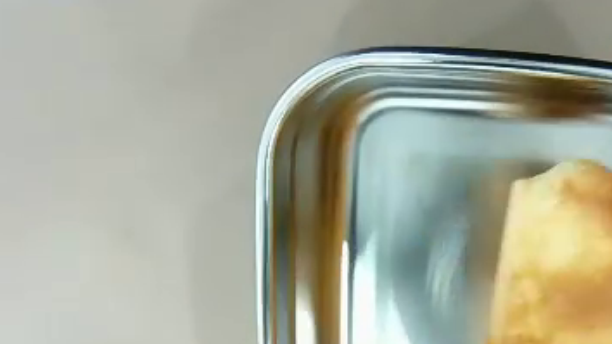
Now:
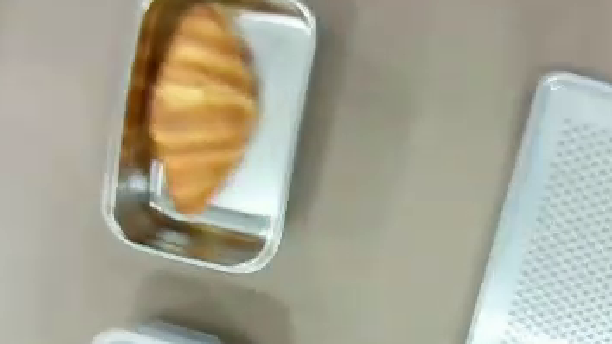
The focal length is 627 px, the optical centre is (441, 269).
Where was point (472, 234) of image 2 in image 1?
out of view
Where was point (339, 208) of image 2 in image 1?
out of view
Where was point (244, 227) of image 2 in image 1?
out of view
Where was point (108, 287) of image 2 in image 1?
out of view
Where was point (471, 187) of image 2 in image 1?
out of view
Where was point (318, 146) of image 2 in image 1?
out of view
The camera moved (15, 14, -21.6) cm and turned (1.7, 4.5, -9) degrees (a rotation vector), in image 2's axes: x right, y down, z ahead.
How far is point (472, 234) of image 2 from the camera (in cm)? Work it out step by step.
In image 1: out of view, so can't triangulate
Depth: about 45.1 cm
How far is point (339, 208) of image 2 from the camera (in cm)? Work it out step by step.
In image 1: out of view, so can't triangulate
Depth: about 44.8 cm
